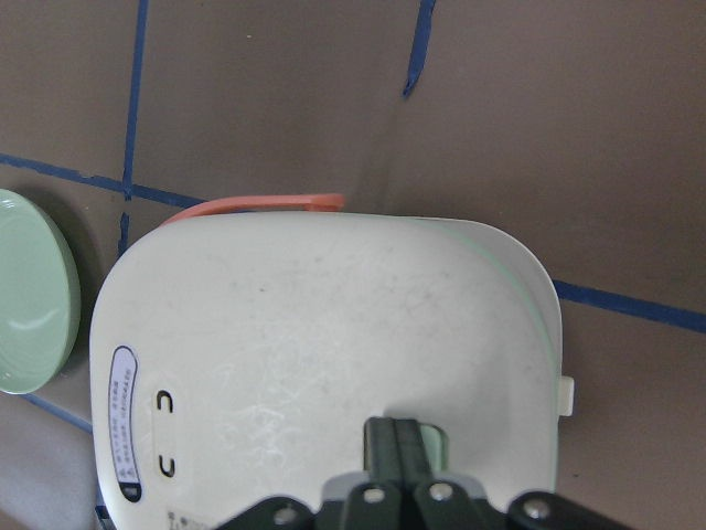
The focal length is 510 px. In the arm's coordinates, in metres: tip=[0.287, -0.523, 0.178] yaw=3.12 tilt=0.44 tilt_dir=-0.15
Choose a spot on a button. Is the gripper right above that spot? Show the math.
Button: pixel (444, 447)
Where the gripper would land: (496, 345)
Offset right in the picture: about 0.014 m, ignoring height (the point only appears left of the landing spot because of the viewpoint)
Offset up in the picture: about 0.001 m
Picture right, in the arm's axes = (cos(yaw), sin(yaw)) = (cos(3.12), sin(3.12)) = (-1.000, 0.022)
Picture up, in the arm's axes = (-sin(yaw), cos(yaw)) = (-0.022, -1.000)
Move = offset right * picture right + offset up * picture up = 0.014 * (-1.000, 0.022) + 0.001 * (-0.022, -1.000) = (-0.014, -0.001) m
Goal = tip + move = (0.287, -0.523) + (-0.014, -0.001) = (0.273, -0.524) m
Length of the move = sqrt((-0.014)^2 + (-0.001)^2) = 0.014 m
Lined up (within 0.02 m)? 0.014 < 0.02, so yes
